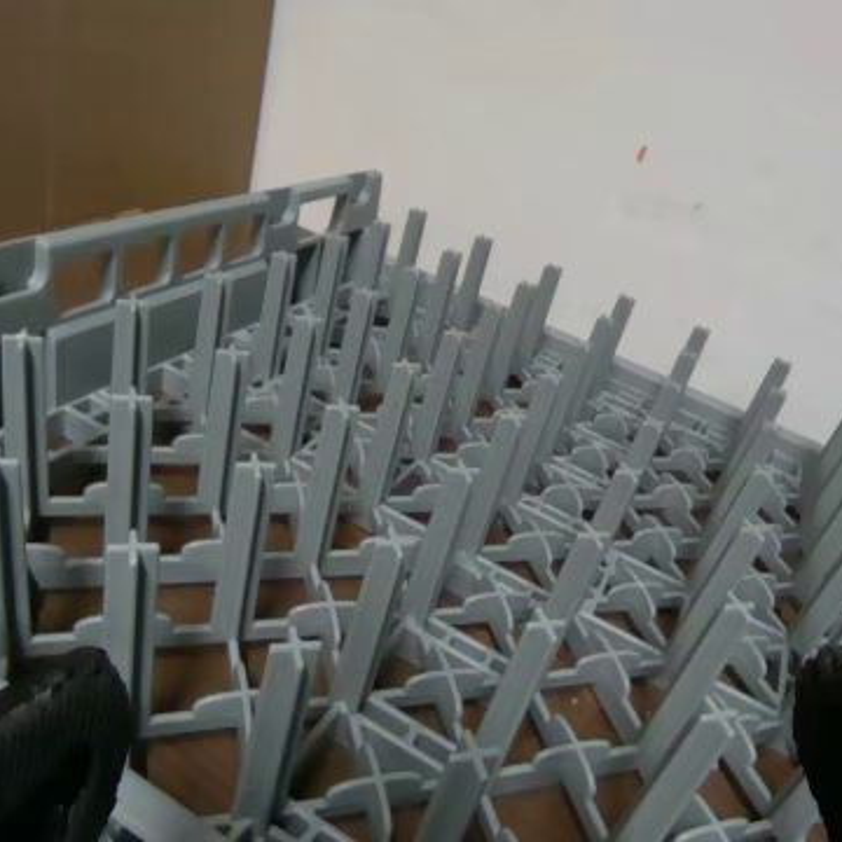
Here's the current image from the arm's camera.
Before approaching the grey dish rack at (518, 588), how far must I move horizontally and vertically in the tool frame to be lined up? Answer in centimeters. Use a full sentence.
The sideways and vertical offset from the gripper's axis to the grey dish rack at (518, 588) is 3.0 centimeters to the right and 14.8 centimeters down.
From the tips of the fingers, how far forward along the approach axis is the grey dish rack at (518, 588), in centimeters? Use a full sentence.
The gripper's remaining advance to be level with the grey dish rack at (518, 588) is 20.7 centimeters.
